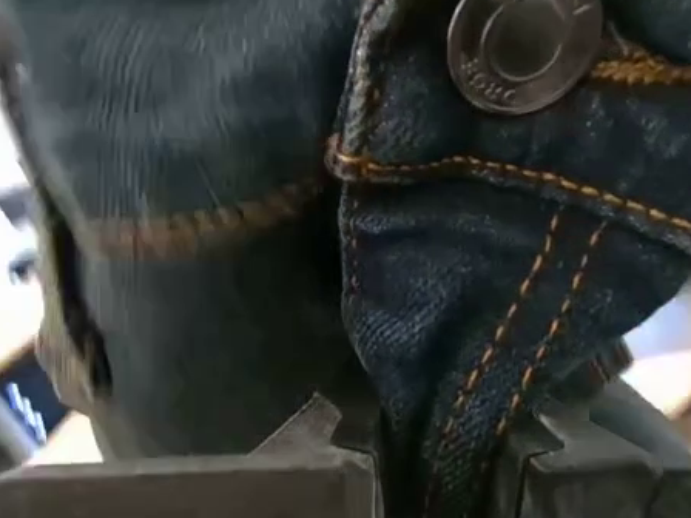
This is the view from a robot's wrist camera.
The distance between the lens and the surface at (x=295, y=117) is 3.2 inches.
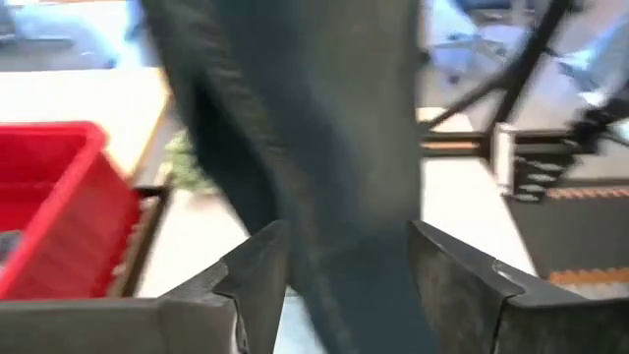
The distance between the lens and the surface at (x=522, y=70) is 23.4 inches.
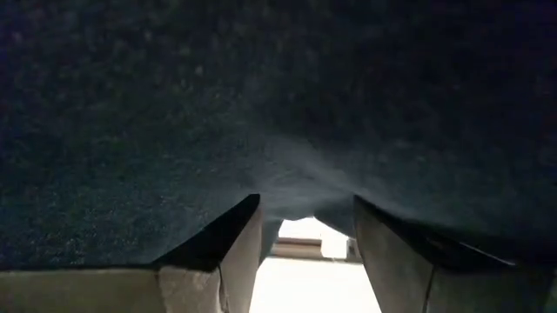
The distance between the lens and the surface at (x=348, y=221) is 4.7 inches.
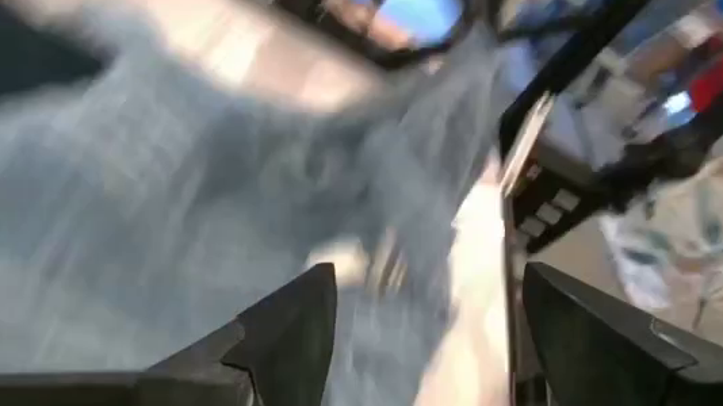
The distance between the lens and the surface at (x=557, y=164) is 27.2 inches.
